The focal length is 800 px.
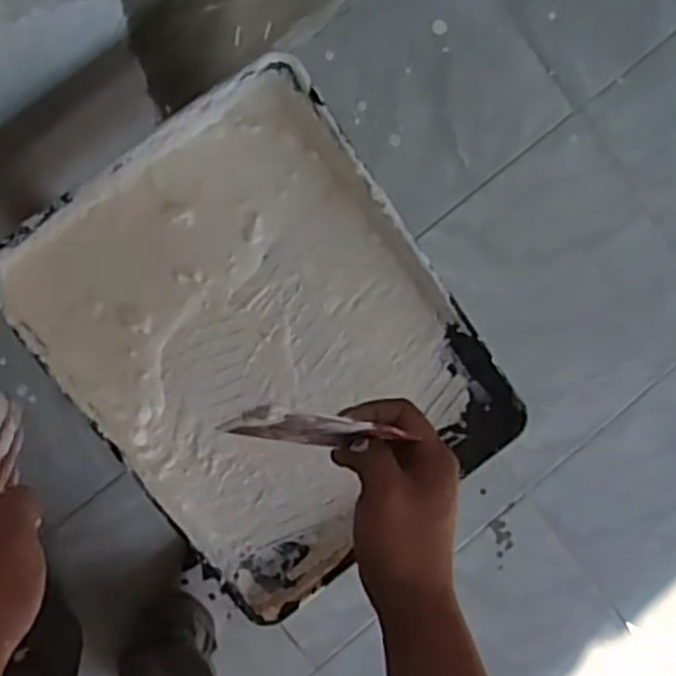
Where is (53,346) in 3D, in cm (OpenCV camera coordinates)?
(-21.8, 0.7, 60.5)

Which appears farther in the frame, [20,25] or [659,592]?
[659,592]

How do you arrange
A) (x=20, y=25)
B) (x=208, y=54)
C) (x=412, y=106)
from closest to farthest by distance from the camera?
(x=20, y=25), (x=208, y=54), (x=412, y=106)

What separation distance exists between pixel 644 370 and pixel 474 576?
39.2 centimetres

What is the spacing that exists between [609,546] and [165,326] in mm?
849

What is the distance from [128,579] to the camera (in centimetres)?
106.8

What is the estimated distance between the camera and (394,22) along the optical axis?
1.106 metres

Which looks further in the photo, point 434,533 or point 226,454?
point 226,454

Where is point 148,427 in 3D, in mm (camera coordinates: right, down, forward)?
(-149, 71, 621)

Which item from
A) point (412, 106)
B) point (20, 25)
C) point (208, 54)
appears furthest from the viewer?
point (412, 106)

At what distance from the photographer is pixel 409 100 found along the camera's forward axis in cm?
111.7

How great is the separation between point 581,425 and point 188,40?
768mm

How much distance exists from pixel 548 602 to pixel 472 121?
0.706 m

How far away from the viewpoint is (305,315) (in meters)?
0.641

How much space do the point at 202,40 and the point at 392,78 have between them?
41.2 cm

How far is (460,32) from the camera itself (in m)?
1.116

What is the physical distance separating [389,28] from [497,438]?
0.692 metres

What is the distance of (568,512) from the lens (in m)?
1.183

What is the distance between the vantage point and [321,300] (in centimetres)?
64.3

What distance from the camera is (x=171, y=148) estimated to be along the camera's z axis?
2.016 feet

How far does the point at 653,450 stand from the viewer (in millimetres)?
1201

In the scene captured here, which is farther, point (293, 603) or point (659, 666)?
point (659, 666)

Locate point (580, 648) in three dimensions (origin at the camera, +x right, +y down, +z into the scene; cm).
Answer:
(36.3, 46.6, 119.8)
